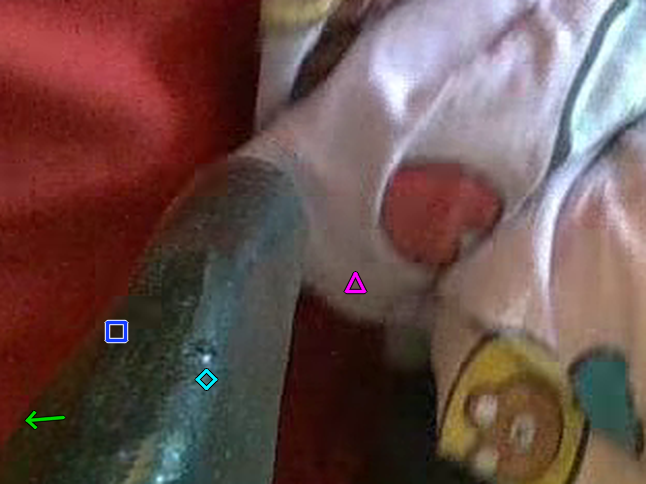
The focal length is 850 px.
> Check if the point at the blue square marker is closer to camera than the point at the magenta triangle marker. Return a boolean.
true
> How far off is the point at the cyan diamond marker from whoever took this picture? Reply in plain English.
Along the camera's viewing axis, the point at the cyan diamond marker is 65 mm out.
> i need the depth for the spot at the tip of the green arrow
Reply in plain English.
The spot at the tip of the green arrow has a depth from the camera of 65 mm.
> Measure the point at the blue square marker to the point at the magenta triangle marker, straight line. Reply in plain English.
The distance of the point at the blue square marker from the point at the magenta triangle marker is about 354 mm.
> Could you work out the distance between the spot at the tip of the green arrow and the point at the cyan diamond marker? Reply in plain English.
Going straight from the spot at the tip of the green arrow to the point at the cyan diamond marker covers 13 mm.
